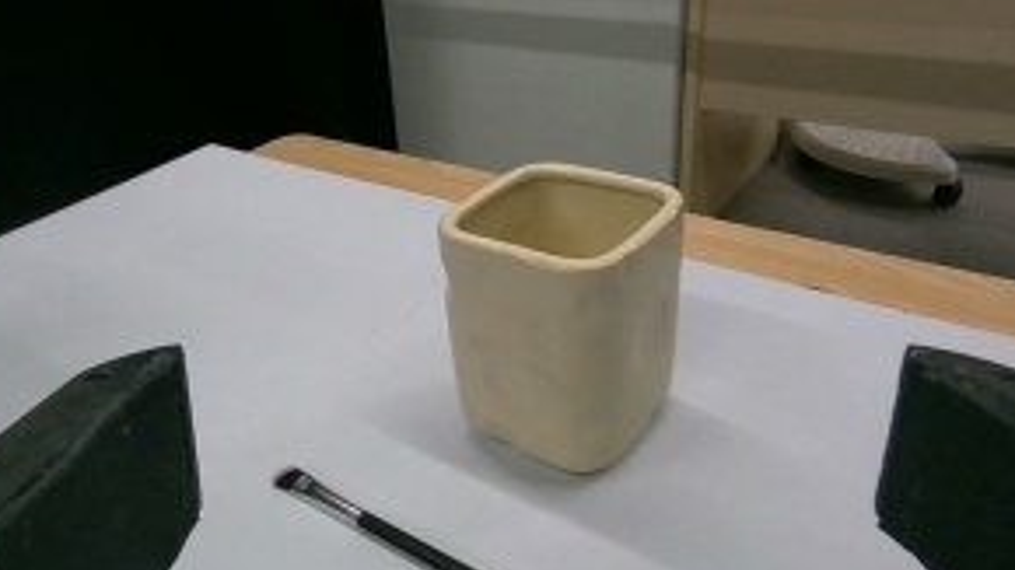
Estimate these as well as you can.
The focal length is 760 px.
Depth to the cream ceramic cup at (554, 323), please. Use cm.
Approximately 27.8 centimeters.

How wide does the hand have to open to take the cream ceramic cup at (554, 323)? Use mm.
Approximately 93 millimeters.

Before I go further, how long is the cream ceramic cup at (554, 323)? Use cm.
Approximately 13.2 centimeters.

